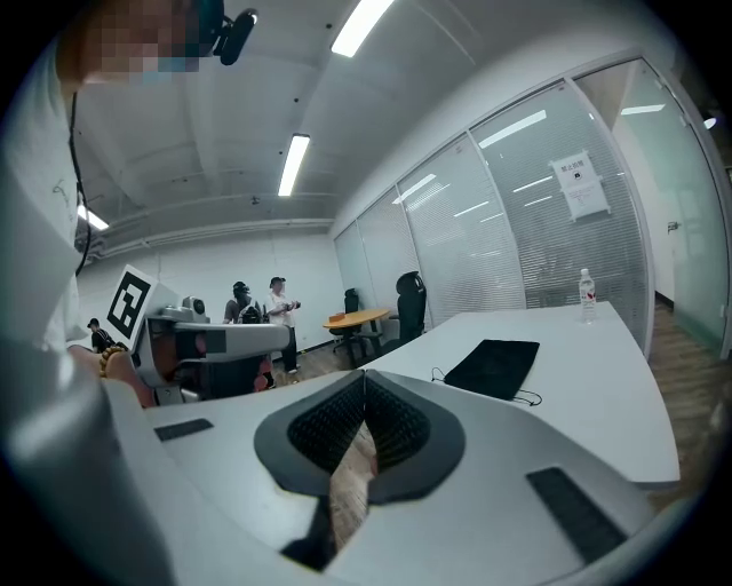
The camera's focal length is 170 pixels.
<question>Depth of the point at (333, 134) from the viewer in meters? Roughly is fine.</question>
<answer>2.1 meters or so.</answer>
<question>Please report the distance between the lens and the bag at (495, 366). Measure in meters. Roughly is fine.</question>
<answer>About 0.5 meters.</answer>
<question>Estimate the camera's range to the point at (237, 231). Measure in meters. Roughly is fine.</question>
<answer>Its depth is about 2.7 meters.</answer>
<question>Along the optical axis, what's the offset from the point at (329, 133) to the point at (341, 310) in meters? Roughly is fine.</question>
<answer>My estimate is 1.9 meters.</answer>
<question>Say the depth of the point at (315, 185). Measure in meters. Roughly is fine.</question>
<answer>The point at (315, 185) sits about 3.3 meters away.</answer>
